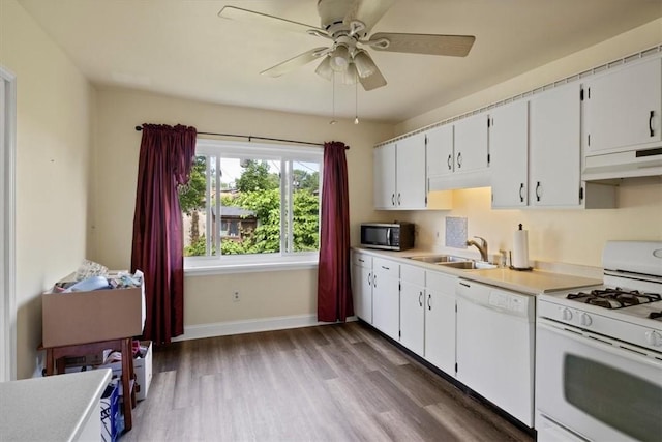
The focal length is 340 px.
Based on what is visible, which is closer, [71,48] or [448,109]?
[71,48]

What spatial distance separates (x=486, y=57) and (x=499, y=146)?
673 mm

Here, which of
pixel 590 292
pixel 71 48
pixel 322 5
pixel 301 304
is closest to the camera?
pixel 322 5

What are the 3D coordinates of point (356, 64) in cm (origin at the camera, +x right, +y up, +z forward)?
(15, 91, 195)

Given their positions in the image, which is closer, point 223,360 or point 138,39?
point 138,39

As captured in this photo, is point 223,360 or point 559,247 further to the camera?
point 223,360

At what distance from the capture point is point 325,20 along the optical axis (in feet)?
5.54

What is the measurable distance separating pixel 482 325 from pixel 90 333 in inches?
102

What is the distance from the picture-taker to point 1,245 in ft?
5.88

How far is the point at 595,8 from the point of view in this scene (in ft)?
6.31

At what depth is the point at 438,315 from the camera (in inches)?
113

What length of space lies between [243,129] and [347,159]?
133cm

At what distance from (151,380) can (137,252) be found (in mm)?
1243

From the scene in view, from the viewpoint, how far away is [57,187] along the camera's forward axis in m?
2.44

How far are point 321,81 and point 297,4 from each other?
1.11 metres

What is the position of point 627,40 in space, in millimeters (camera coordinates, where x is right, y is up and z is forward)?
(1920, 1166, 2184)

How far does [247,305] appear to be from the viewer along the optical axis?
3947 mm

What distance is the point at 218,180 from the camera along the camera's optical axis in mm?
3939

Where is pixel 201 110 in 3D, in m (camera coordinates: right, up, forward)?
(-1.43, 1.22, 3.71)

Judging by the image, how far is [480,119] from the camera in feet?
9.29

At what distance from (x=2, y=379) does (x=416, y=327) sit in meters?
2.88

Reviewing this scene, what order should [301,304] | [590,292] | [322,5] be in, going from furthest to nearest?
[301,304], [590,292], [322,5]

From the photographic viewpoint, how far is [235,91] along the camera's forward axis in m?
3.33
